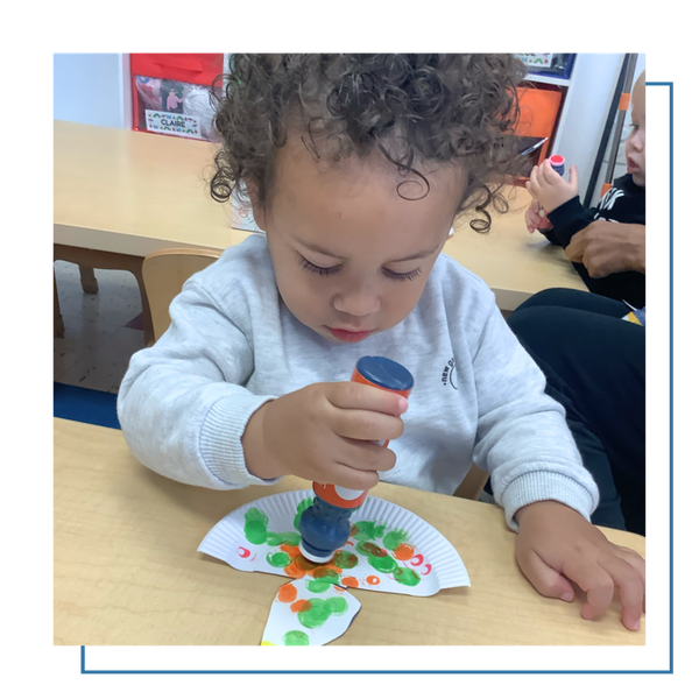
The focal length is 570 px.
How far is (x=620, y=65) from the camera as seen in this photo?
8.81ft

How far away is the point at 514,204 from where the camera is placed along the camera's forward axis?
1640 mm

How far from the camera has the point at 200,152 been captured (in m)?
1.71

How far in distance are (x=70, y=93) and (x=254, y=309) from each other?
2652 mm

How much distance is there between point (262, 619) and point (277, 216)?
0.36m

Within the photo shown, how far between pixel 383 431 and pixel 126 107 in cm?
323

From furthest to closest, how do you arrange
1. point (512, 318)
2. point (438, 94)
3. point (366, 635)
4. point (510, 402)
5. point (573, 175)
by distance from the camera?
point (573, 175) > point (512, 318) > point (510, 402) > point (438, 94) > point (366, 635)

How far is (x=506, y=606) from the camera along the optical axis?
0.49 metres

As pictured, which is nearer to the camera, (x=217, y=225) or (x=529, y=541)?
(x=529, y=541)

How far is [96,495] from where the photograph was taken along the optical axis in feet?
1.74

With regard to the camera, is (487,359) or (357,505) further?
(487,359)

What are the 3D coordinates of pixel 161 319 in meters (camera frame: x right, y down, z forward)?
(-0.31, -0.05, 0.94)

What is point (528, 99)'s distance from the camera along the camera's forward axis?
2.59 m

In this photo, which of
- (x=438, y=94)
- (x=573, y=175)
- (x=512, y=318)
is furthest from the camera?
(x=573, y=175)

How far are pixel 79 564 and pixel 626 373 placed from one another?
810mm

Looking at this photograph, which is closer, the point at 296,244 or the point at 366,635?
the point at 366,635

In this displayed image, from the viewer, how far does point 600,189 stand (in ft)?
9.30

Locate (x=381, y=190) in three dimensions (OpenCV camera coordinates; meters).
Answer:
(0.03, -0.14, 0.50)

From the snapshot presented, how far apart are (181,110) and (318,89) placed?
2842mm

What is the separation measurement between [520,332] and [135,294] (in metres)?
2.00

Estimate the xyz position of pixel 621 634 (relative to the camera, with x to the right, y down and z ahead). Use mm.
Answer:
(232, 242, 486)

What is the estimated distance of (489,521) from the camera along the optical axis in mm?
586

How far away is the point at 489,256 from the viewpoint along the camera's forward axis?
50.1 inches
